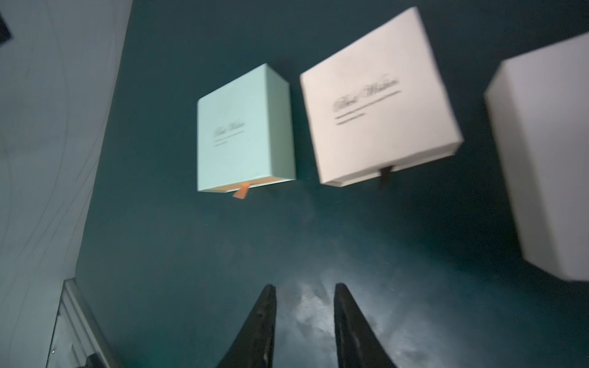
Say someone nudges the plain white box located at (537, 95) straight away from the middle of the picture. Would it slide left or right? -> right
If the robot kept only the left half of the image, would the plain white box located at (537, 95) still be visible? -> no
